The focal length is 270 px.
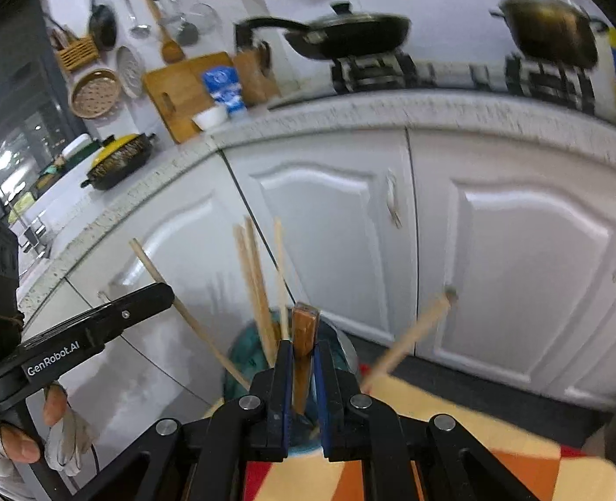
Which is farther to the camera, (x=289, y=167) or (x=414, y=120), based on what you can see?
(x=289, y=167)

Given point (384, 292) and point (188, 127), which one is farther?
point (188, 127)

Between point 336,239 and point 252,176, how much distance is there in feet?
0.832

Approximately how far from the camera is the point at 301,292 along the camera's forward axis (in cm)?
89.3

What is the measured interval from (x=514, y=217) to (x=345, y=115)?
302mm

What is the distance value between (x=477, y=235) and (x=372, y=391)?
307mm

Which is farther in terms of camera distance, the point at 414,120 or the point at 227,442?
the point at 414,120

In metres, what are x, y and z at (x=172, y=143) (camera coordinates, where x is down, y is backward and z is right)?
(-0.375, -0.784, -0.450)

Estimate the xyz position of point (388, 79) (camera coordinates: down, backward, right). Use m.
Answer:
(-0.398, -0.511, 0.186)

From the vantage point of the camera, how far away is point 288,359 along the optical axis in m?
0.101

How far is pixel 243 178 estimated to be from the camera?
654mm

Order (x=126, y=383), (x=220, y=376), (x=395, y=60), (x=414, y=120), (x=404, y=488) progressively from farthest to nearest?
(x=220, y=376) → (x=395, y=60) → (x=126, y=383) → (x=414, y=120) → (x=404, y=488)

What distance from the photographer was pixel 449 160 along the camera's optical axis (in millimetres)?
346

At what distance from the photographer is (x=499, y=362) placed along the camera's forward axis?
0.528m

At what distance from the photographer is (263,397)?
0.261 ft

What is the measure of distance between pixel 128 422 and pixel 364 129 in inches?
33.63

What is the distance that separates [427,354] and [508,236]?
1.590 feet

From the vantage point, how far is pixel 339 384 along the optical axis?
88mm

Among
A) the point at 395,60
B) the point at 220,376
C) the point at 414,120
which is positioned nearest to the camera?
the point at 414,120

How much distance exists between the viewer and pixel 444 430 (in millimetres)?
58

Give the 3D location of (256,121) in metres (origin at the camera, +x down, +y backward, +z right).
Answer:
(-0.253, -0.475, -0.096)

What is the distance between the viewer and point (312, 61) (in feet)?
2.857

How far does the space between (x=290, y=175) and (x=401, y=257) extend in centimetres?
29.0
